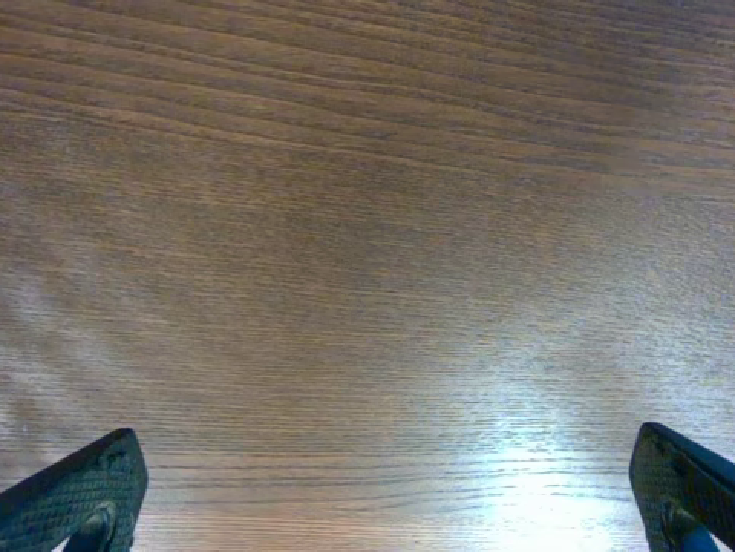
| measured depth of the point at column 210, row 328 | 207 millimeters |
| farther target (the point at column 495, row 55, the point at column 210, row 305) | the point at column 210, row 305 |
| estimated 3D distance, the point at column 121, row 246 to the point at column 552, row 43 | 176 millimeters |
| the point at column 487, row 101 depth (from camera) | 180 millimeters |
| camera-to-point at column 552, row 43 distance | 174 millimeters |
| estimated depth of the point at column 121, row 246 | 193 millimeters |
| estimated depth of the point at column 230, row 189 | 187 millimeters |
